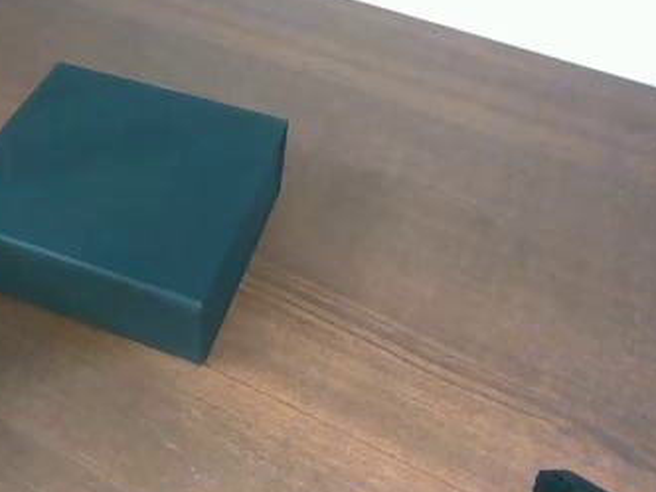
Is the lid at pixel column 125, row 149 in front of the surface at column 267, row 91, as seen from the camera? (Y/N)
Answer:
Y
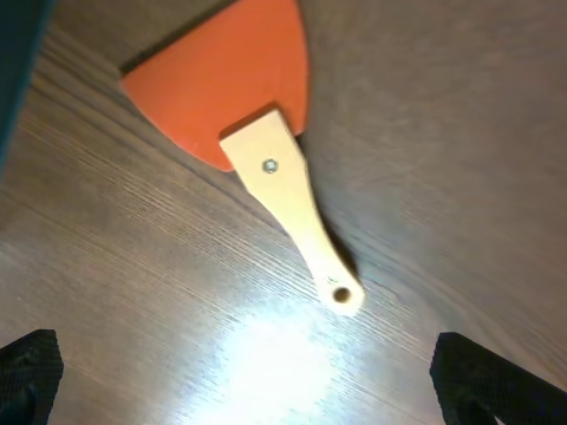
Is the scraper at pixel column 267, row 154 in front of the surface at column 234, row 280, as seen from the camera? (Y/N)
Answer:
Y
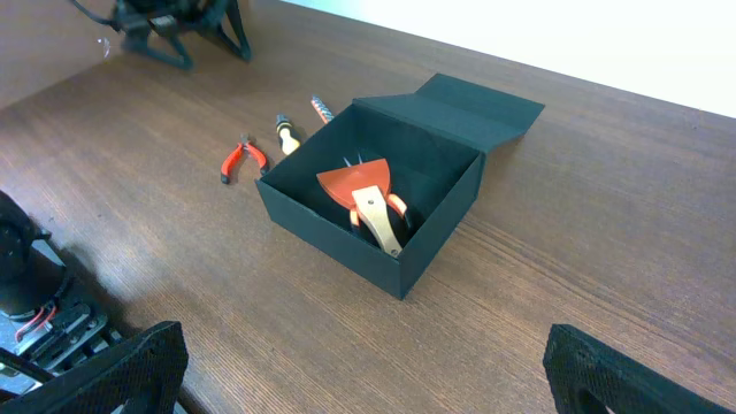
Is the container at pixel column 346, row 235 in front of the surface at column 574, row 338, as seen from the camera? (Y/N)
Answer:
N
